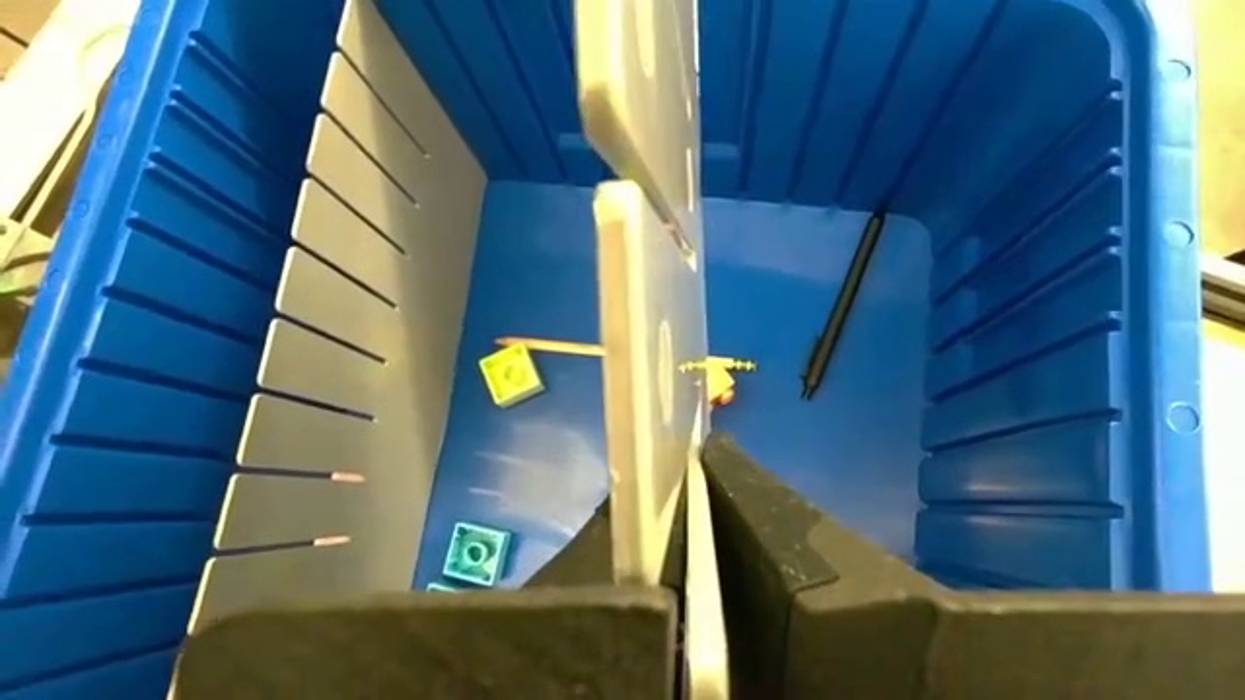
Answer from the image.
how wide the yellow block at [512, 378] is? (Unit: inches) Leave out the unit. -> 1.0
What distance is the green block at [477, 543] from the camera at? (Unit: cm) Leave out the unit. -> 27.4
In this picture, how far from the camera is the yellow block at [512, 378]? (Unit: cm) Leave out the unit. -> 29.5
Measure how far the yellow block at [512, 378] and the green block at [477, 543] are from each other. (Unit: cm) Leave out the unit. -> 7.5
